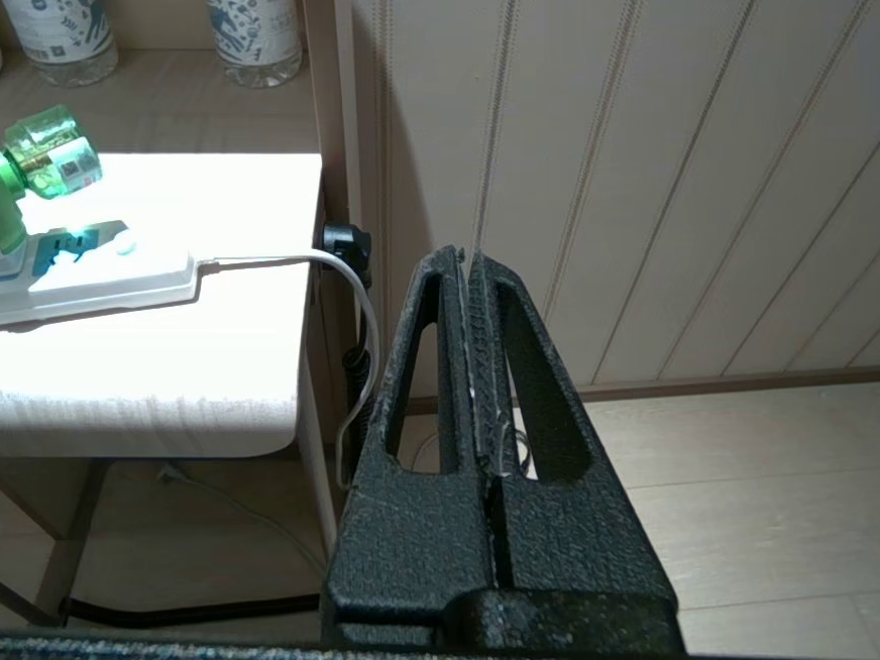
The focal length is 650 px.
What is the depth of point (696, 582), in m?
1.041
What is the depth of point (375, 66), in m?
0.702
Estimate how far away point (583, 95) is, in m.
0.748
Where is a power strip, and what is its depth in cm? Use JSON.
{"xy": [95, 269], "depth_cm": 38.6}
